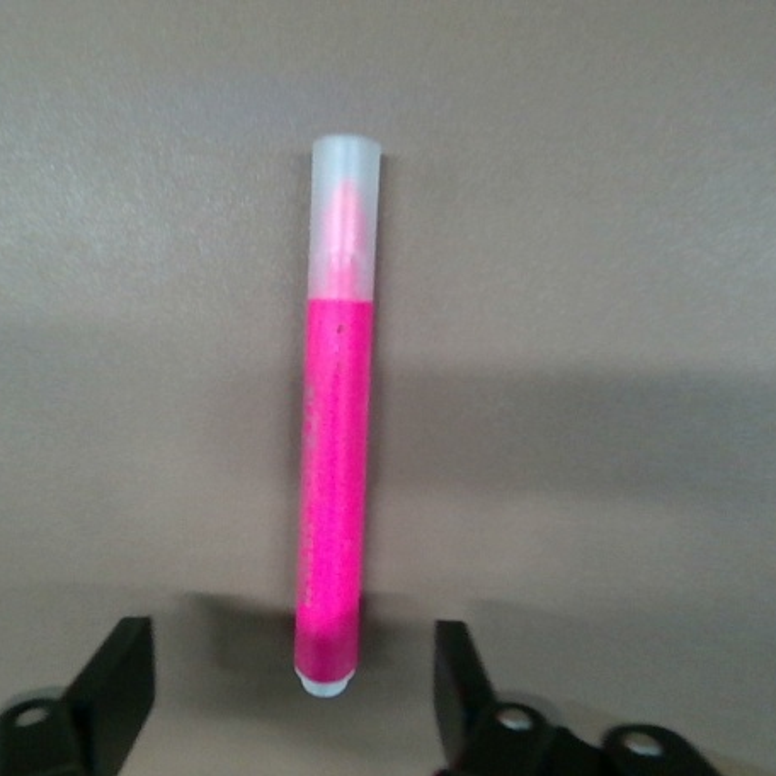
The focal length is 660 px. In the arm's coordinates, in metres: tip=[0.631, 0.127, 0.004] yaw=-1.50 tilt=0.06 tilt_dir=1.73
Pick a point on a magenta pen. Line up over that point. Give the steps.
Magenta pen: at (344, 160)
Where the gripper would land: (299, 650)
Offset right in the image ≈ 0.012 m
Offset up in the image ≈ 0.116 m
Image right, in the arm's axes = (cos(yaw), sin(yaw)) = (cos(-1.50), sin(-1.50)) = (0.071, -0.997)
Image up, in the arm's axes = (-sin(yaw), cos(yaw)) = (0.997, 0.071)
Move = offset right * image right + offset up * image up = 0.012 * (0.071, -0.997) + 0.116 * (0.997, 0.071) = (0.117, -0.004) m
Target = tip + move = (0.631, 0.127) + (0.117, -0.004) = (0.748, 0.123) m
Distance to move = sqrt(0.117^2 + (-0.004)^2) = 0.117 m
Lined up to begin with (within 0.02 m)? 0.117 >= 0.02, so no
